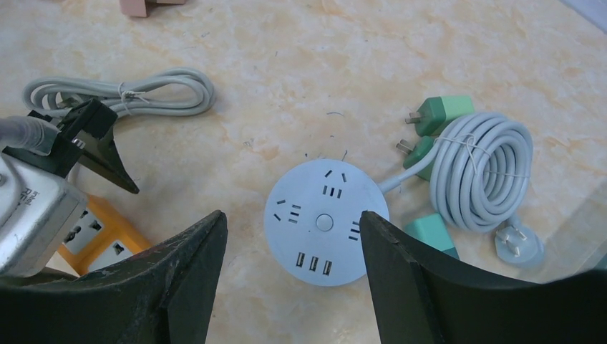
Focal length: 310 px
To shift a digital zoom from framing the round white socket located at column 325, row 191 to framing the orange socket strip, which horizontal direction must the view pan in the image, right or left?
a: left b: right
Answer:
a
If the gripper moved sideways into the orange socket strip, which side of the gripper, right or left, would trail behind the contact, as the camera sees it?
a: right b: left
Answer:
a
